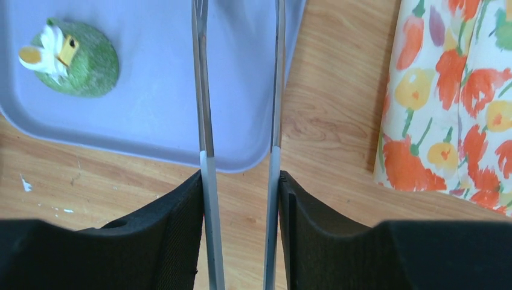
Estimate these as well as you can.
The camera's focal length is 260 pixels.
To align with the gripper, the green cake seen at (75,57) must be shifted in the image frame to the right.
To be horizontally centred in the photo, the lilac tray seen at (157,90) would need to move right.
